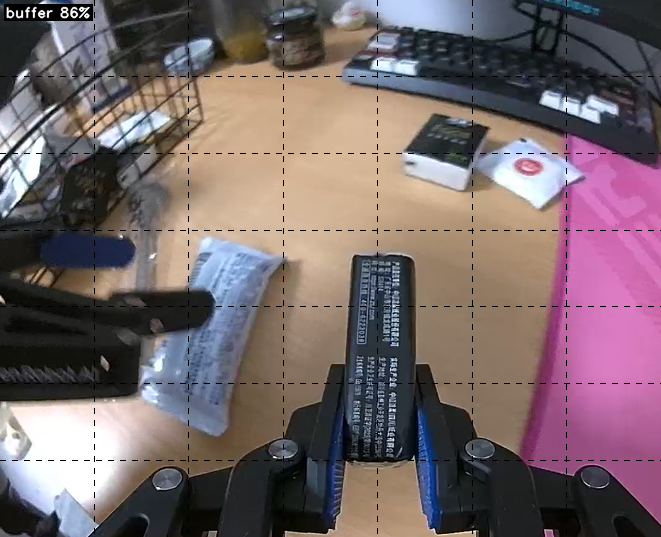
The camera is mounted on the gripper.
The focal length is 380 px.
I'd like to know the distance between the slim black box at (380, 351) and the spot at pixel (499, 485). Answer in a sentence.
That's roughly 48 mm.
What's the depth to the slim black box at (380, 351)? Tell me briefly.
Close to 100 mm.
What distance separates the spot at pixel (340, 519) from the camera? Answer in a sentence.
It's about 146 mm away.
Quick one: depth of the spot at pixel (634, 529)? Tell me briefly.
About 40 mm from the camera.
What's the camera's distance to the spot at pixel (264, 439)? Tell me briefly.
About 173 mm.
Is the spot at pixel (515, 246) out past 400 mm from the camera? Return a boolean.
false
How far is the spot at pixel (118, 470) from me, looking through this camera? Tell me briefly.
Approximately 169 mm.
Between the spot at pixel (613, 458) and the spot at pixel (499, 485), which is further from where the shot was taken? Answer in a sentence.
I think the spot at pixel (613, 458).
